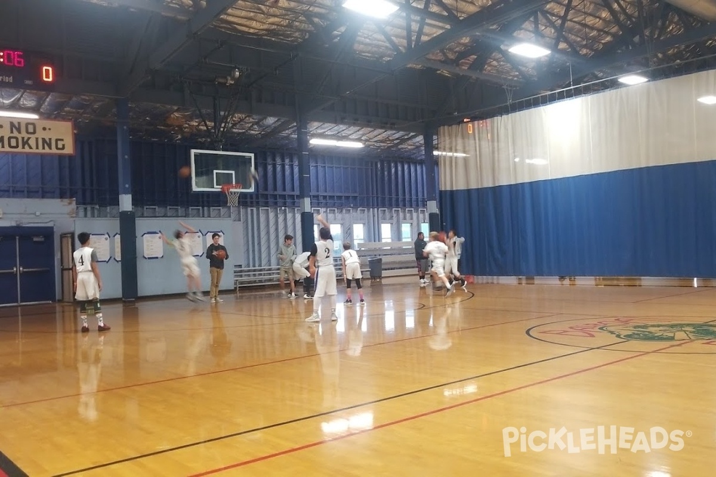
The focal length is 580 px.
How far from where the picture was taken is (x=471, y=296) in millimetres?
16141

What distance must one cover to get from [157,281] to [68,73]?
7.39 meters

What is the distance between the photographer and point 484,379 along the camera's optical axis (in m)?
5.89

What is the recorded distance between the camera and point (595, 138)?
18.3m

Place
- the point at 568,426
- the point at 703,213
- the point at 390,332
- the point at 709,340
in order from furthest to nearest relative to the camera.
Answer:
the point at 703,213
the point at 390,332
the point at 709,340
the point at 568,426

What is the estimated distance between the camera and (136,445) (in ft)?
14.2

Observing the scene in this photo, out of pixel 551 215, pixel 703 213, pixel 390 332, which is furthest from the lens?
pixel 551 215

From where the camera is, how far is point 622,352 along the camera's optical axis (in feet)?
23.0

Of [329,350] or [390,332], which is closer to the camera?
[329,350]

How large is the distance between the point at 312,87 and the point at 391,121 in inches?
161

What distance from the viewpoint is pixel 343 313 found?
12.6 meters

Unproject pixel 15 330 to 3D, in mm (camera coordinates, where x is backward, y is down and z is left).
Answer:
(-12297, 1951, 7255)

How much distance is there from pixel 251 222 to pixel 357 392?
80.9 ft

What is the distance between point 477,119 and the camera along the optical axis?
22.2m

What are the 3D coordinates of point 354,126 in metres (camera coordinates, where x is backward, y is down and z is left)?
(-25.70, -4.95, 0.17)

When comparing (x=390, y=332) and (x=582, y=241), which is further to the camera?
(x=582, y=241)

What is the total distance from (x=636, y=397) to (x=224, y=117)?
16916 mm

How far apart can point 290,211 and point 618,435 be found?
27.8 meters

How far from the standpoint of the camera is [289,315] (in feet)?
42.5

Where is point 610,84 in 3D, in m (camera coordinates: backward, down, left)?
(-21.27, -5.65, -9.23)

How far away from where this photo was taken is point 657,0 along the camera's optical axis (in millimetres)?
16938

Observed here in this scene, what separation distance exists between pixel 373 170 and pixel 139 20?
18979 mm
